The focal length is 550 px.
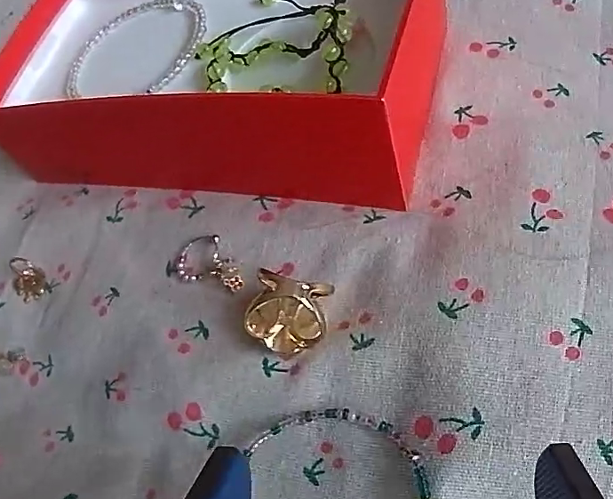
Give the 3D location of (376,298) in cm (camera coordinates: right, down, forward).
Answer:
(2.1, 1.5, 16.4)

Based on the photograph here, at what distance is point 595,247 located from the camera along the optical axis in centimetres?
15.0

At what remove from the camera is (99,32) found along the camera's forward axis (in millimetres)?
218

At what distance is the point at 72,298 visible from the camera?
200 millimetres

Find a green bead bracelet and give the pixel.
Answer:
[282,45]

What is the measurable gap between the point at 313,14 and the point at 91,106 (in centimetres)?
8.1

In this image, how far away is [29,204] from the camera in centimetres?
23.3

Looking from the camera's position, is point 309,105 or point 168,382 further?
point 168,382

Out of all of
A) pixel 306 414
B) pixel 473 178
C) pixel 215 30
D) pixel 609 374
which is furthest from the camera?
pixel 215 30

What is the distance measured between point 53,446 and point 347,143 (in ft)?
0.466

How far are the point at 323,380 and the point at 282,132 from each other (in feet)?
0.239

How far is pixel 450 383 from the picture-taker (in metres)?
0.143

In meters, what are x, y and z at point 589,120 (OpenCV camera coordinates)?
(0.099, -0.049, 0.175)

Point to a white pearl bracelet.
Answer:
(135, 43)

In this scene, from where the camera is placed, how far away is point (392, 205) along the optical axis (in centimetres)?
17.9

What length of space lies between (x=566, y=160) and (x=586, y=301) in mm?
54

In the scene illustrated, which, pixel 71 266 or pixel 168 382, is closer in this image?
pixel 168 382

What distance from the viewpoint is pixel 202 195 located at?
0.678 feet

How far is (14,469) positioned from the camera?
0.555 feet
